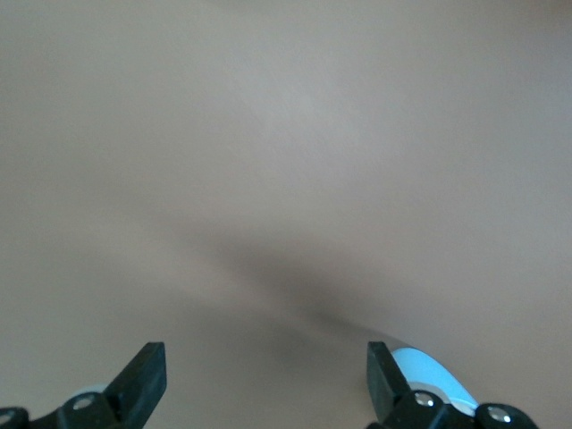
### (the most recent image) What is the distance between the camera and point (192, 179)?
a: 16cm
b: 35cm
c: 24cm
b

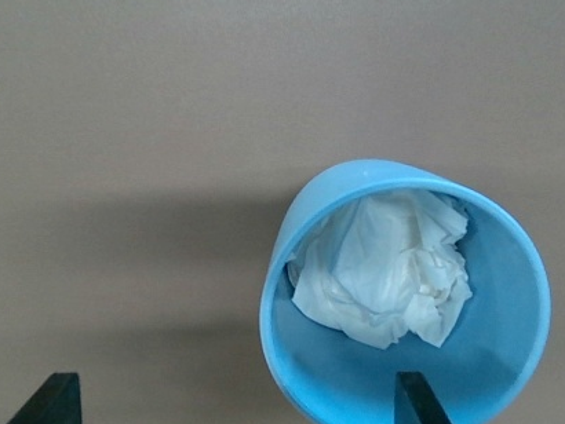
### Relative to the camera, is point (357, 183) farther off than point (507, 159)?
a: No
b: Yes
a

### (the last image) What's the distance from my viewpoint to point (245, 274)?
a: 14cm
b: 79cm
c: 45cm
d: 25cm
d

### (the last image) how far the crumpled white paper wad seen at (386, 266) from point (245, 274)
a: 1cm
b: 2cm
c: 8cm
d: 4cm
c

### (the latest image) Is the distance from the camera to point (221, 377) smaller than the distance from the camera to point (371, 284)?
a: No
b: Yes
a

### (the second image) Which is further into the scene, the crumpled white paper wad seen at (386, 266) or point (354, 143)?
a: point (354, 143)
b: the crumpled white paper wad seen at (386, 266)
a

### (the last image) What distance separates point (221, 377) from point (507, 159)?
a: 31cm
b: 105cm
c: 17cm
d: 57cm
c

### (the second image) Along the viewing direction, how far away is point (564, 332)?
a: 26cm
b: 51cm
a

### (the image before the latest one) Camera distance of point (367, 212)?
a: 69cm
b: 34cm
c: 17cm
b

